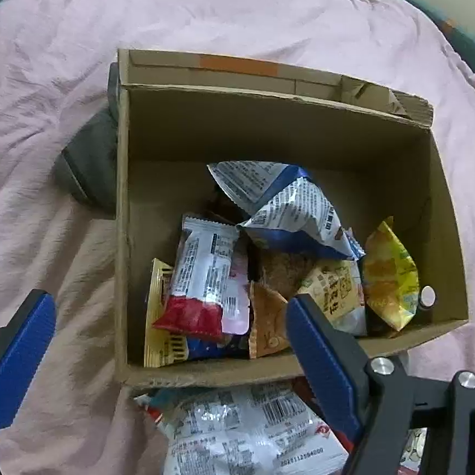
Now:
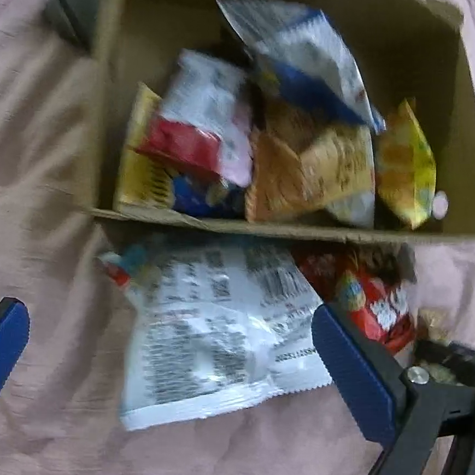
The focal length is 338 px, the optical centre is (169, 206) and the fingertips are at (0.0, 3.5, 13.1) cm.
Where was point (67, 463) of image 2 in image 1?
out of view
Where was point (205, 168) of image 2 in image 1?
[209, 334]
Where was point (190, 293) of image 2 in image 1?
[208, 427]
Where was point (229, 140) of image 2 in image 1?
[230, 296]
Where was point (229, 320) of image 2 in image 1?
[239, 442]
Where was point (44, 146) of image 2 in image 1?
[75, 307]
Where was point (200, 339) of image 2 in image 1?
[218, 458]
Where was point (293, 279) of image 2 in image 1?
[290, 403]
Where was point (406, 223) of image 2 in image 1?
[392, 327]
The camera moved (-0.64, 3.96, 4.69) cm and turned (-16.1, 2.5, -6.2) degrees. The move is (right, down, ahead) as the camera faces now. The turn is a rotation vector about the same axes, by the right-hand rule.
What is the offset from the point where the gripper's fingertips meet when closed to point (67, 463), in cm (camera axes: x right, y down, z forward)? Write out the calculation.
Same point in image 1: out of view, so can't triangulate
Depth by eye ≈ 14.1 cm
Right of the camera ≈ -5.7 cm
Down from the camera ≈ 14.3 cm
From the fingertips = (right, down, depth) − fingertips = (-5.7, 14.3, 14.1) − (0.0, 3.5, 13.1) = (-5.7, 10.8, 1.0) cm
Is that point where the fingertips would close? no
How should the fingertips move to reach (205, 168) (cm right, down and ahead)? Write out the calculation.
Same point in image 1: (209, 334)
Lens distortion: too large to triangulate
Depth by eye ≈ 16.2 cm
Right of the camera = (x − centre x) × depth / focal length = (205 − 169) × 16.2 / 338 = 1.7 cm
Down from the camera = (y − centre y) × depth / focal length = (168 − 206) × 16.2 / 338 = -1.8 cm
From the fingertips = (right, down, depth) − fingertips = (1.7, -1.8, 16.2) − (0.0, 3.5, 13.1) = (1.7, -5.3, 3.1) cm
Is that point where the fingertips would close? no
